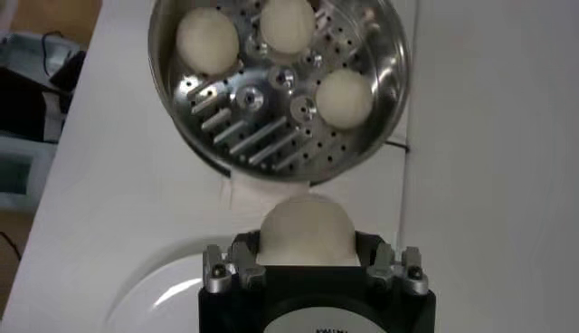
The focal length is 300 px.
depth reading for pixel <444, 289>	16.6in
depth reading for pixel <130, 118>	19.5in
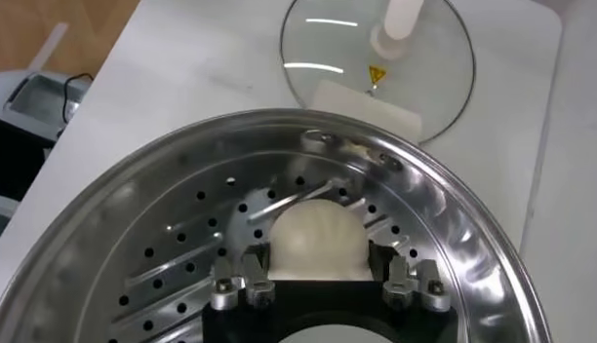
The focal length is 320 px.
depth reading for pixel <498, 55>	18.6in
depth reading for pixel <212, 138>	7.4in
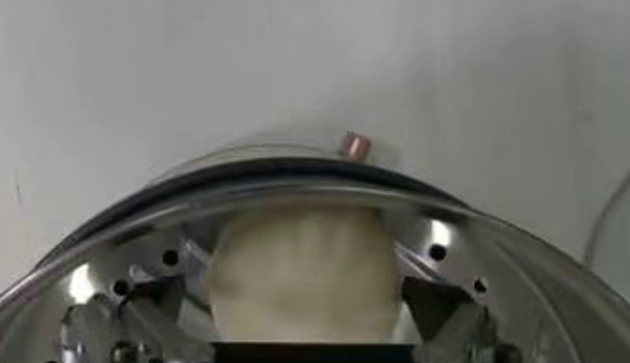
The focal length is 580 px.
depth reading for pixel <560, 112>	16.4in
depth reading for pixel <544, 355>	11.1in
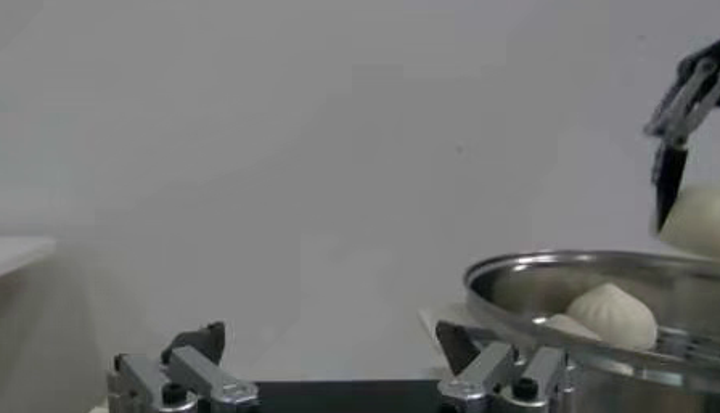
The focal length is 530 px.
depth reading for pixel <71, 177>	26.9in
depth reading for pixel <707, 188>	14.7in
